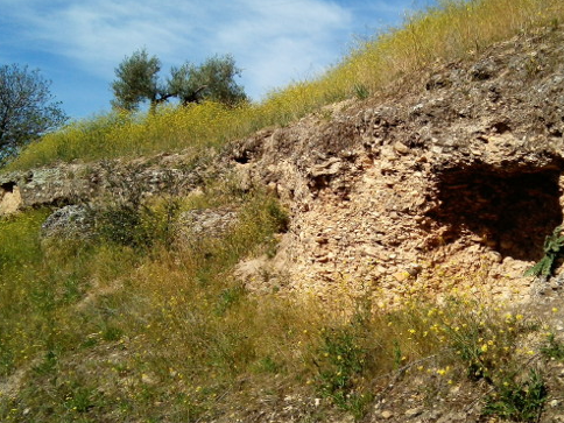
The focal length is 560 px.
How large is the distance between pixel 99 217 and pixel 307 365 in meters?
6.74

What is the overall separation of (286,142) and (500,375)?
555 centimetres

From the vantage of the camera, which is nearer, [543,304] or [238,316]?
[543,304]

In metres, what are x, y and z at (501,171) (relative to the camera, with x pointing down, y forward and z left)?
(-0.41, 5.43, -2.23)

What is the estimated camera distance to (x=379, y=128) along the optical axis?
648 cm

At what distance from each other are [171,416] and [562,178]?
14.0 feet

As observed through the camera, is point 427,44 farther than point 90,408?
Yes

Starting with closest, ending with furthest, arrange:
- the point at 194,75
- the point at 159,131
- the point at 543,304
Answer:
the point at 543,304, the point at 159,131, the point at 194,75

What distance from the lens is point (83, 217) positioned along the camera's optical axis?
36.5ft

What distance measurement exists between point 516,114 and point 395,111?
1511mm

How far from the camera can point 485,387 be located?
411cm

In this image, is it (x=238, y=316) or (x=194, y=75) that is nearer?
(x=238, y=316)

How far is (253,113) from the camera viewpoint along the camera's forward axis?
11.8 m

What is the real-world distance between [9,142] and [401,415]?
24220mm

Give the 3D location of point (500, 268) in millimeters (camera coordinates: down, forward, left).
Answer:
(604, 5648, -2313)

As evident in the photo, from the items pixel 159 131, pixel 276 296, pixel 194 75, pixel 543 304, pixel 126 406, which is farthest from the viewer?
pixel 194 75

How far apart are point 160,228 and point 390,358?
575 cm

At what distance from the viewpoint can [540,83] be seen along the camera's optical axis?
17.2 feet

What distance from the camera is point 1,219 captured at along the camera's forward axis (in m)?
14.3

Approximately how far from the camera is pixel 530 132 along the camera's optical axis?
5.10 m

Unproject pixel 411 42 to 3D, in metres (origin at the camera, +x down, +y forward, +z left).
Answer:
(-2.34, 7.59, -1.80)

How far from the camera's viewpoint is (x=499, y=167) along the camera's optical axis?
535cm

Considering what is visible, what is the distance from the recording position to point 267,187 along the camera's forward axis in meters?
9.09
